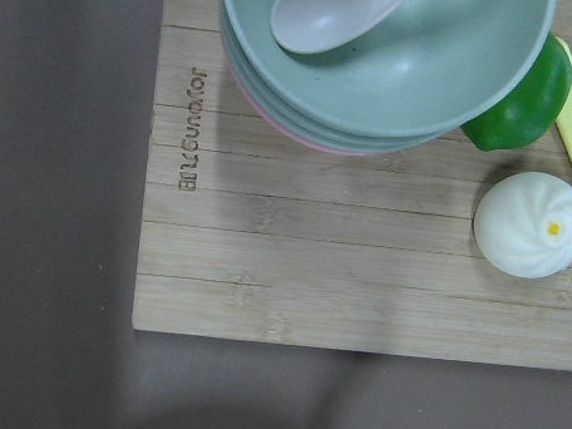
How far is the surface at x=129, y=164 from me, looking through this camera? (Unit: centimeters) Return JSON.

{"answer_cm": 34.1}

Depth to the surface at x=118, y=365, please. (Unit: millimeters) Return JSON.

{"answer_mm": 346}

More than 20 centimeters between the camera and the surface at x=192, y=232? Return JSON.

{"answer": true}

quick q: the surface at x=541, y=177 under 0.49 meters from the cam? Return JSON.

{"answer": true}

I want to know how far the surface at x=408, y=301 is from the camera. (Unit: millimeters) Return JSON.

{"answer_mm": 348}

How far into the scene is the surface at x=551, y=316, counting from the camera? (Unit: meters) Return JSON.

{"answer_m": 0.359}

